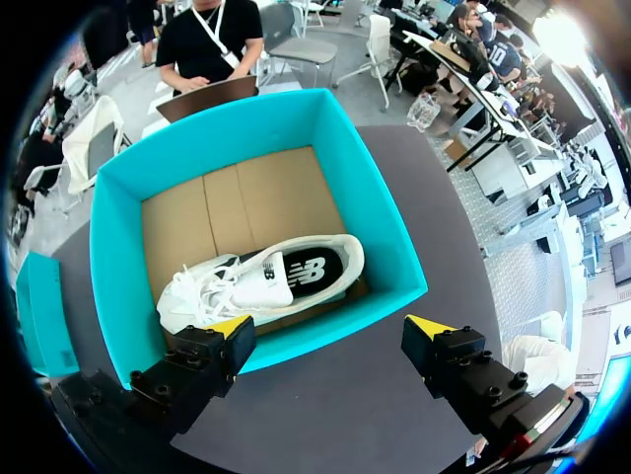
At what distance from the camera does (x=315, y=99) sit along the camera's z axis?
249 mm

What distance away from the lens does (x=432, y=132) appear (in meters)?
1.64

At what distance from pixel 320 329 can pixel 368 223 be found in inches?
5.71

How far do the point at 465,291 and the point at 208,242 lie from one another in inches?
19.85

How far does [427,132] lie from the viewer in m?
1.62

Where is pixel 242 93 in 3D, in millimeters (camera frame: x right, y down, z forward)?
(-275, -468, 483)

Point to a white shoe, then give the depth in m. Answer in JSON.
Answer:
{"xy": [266, 282], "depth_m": 0.196}

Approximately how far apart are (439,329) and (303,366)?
10.28 inches

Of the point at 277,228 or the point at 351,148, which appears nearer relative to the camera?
the point at 351,148

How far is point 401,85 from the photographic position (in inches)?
65.93

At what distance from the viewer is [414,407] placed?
0.29m

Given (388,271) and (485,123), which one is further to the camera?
(485,123)

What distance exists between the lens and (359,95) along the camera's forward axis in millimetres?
1553

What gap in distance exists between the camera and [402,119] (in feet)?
5.20

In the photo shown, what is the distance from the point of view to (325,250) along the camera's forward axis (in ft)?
0.90

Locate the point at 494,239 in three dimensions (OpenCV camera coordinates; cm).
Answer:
(152.8, -3.3, 148.7)

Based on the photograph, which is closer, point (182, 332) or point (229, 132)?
point (182, 332)

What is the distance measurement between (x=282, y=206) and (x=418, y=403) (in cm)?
45.4
